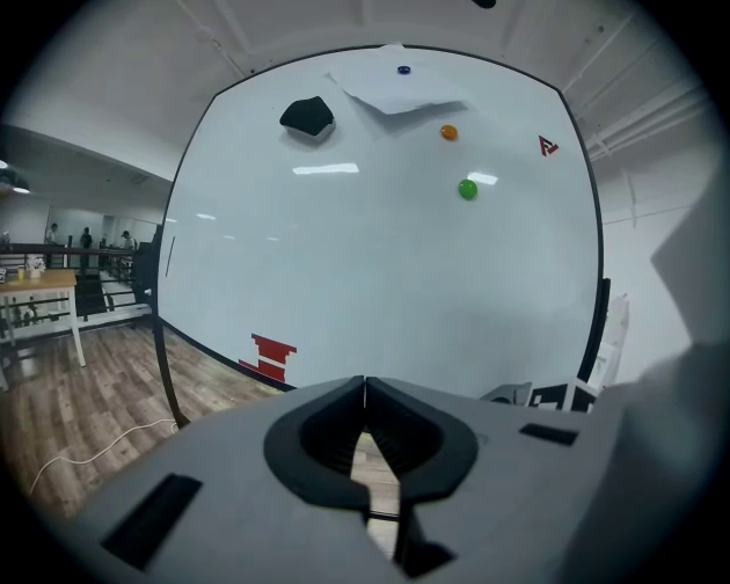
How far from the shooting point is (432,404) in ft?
0.226

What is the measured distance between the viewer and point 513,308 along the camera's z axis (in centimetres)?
23.3

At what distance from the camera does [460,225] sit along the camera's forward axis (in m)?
0.241

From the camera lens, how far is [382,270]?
0.867ft

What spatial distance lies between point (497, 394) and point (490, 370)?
1.81 inches

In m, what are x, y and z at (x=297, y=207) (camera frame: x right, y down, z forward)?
(-0.120, -0.150, 0.282)

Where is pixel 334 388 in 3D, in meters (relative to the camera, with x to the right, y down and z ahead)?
(-0.017, 0.052, 0.087)

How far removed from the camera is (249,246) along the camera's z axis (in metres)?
0.302

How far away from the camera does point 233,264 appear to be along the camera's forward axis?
12.28 inches

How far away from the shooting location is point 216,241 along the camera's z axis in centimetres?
31.9

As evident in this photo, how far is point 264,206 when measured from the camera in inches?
11.52

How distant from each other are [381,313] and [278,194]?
0.954 feet

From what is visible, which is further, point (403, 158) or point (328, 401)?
point (403, 158)

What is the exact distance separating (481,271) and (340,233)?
0.757 ft

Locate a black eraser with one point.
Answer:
(307,115)

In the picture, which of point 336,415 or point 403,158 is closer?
point 336,415

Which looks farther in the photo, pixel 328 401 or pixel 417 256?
pixel 417 256

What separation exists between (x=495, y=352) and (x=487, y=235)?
190 mm

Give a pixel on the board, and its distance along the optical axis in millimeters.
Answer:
(378, 261), 265 millimeters

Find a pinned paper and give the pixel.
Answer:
(401, 88)
